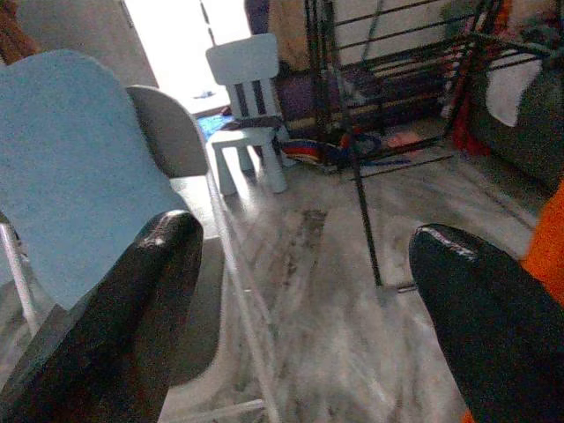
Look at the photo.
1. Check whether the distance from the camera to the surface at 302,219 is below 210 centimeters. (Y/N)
Y
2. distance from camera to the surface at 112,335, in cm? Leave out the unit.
5.7
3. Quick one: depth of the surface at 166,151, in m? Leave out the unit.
0.643
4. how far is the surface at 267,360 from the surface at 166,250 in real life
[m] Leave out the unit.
0.921
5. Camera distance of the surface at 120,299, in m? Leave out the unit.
0.062
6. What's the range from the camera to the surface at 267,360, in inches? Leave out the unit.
36.1
